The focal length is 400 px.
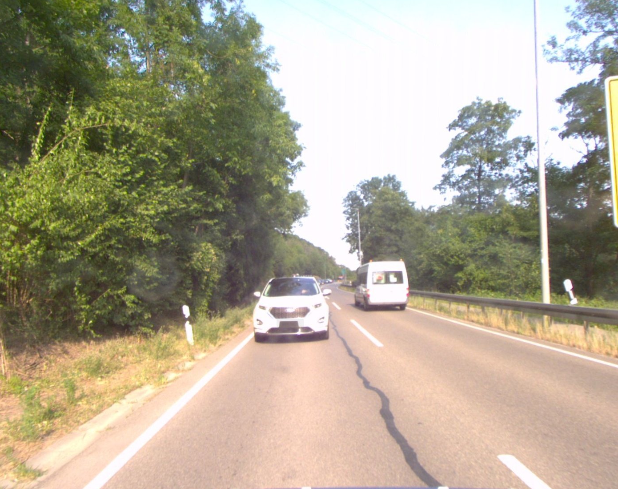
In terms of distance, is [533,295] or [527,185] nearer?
[533,295]

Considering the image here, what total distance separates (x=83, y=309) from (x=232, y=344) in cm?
422

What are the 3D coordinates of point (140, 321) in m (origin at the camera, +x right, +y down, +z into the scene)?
(-4.05, 1.85, 9.51)

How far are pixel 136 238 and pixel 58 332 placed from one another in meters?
2.37

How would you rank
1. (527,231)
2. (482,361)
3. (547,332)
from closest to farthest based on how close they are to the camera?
(482,361)
(547,332)
(527,231)

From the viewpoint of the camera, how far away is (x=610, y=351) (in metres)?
7.83

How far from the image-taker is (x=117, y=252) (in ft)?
27.9

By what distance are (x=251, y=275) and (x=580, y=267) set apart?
891 inches

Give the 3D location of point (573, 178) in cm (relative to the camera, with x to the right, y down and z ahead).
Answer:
(1657, -404, 2607)

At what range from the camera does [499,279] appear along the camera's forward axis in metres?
23.6

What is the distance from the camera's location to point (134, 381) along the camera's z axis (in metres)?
6.44

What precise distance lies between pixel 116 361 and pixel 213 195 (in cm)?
888

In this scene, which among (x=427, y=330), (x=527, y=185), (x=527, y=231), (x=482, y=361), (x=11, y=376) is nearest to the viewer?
(x=11, y=376)

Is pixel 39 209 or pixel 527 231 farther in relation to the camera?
pixel 527 231

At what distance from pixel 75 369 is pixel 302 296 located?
276 inches

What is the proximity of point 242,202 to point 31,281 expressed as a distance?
498 inches

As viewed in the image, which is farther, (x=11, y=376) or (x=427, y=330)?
(x=427, y=330)

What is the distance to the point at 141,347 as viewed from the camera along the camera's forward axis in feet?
30.7

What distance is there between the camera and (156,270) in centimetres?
1054

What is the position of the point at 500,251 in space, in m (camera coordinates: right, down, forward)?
(11.61, 0.53, 24.70)

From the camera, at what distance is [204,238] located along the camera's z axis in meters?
14.9

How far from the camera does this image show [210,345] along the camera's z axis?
9.95 m

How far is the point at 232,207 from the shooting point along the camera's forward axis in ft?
52.2
